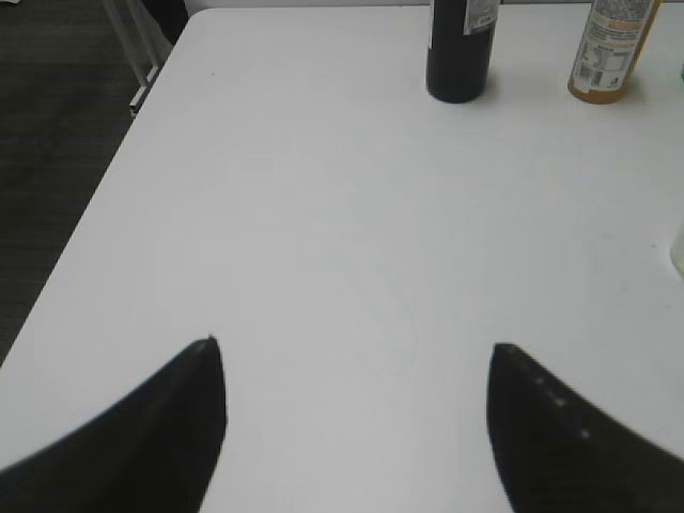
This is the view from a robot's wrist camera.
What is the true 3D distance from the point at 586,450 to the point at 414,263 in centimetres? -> The distance is about 33.0 cm.
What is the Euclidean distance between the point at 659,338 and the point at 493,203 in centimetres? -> I get 15.4 cm.
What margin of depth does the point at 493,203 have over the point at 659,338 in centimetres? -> Depth difference is 8.6 cm.
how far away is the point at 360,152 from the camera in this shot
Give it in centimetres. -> 49.1 cm, roughly.
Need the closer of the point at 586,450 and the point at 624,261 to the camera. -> The point at 586,450 is the nearer one.
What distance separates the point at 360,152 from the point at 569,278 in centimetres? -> Roughly 21.2 cm in a straight line.
